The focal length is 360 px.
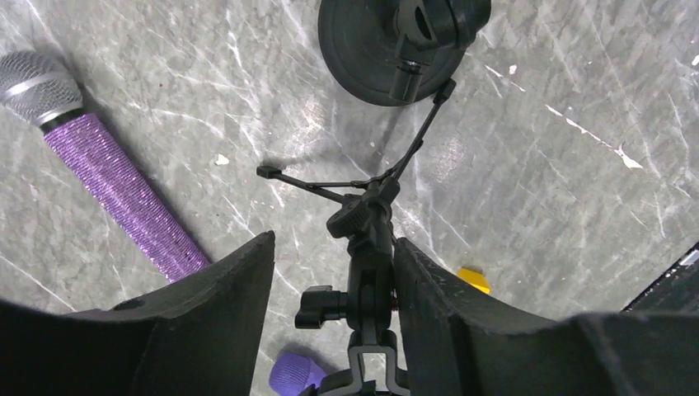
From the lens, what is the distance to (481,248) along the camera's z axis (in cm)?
35.1

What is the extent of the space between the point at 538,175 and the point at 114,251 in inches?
16.64

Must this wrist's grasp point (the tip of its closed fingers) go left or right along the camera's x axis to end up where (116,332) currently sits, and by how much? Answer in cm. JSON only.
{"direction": "left", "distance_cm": 2.6}

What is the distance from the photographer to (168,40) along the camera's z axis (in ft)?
0.935

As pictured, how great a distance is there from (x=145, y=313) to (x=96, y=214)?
0.350 metres

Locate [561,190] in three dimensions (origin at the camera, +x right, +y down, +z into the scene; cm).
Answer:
(19.6, -0.9, 32.5)

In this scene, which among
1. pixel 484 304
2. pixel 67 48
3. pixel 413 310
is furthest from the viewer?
pixel 67 48

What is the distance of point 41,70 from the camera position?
27.7 cm

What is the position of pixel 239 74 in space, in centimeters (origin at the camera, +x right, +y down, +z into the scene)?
(-9.0, -10.4, 29.4)

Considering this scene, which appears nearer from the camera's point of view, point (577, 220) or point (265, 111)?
point (265, 111)

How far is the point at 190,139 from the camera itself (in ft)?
1.039

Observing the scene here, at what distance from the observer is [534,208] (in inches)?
13.09

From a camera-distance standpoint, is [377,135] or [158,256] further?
[158,256]

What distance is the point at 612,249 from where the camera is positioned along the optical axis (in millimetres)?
347

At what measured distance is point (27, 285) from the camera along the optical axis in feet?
1.258

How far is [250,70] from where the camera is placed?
11.52 inches

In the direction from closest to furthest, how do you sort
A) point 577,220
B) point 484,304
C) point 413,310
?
point 484,304 < point 413,310 < point 577,220

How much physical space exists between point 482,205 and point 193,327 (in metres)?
0.305

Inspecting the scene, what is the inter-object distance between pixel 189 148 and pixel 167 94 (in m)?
0.049

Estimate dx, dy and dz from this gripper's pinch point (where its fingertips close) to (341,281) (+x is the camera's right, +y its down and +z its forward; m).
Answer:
(-0.001, 0.067, 0.221)

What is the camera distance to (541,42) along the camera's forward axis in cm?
27.8

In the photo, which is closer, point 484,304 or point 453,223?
point 484,304

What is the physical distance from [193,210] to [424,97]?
0.238 meters

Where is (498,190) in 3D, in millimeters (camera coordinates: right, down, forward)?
(138, -9, 327)

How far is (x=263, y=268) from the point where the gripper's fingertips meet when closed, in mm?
33

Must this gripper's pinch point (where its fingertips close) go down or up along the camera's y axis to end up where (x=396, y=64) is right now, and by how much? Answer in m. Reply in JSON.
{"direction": "up", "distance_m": 0.120}

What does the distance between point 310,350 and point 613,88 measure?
390 millimetres
